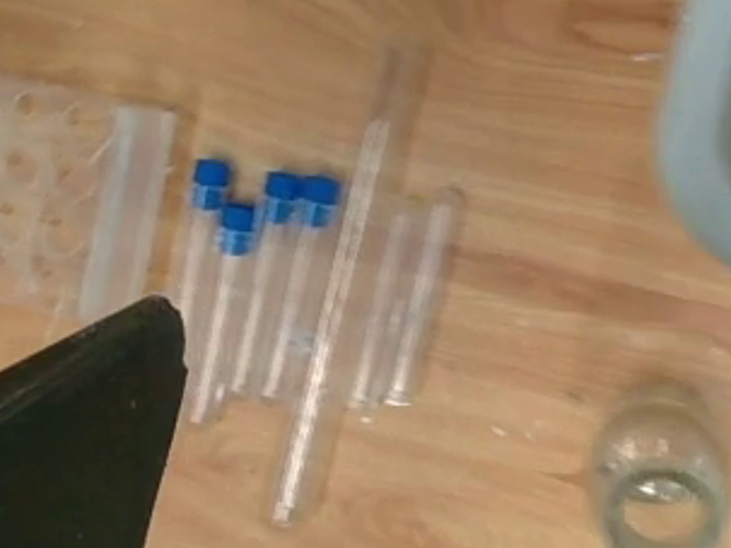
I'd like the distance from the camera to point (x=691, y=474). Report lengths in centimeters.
36.0 centimeters

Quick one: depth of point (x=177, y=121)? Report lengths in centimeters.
38.9 centimeters

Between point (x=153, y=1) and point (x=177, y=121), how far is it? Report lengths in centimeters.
4.5 centimeters

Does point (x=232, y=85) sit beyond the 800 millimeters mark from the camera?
no

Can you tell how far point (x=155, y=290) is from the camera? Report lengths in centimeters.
39.7 centimeters

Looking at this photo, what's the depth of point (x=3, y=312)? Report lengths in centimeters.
41.3 centimeters

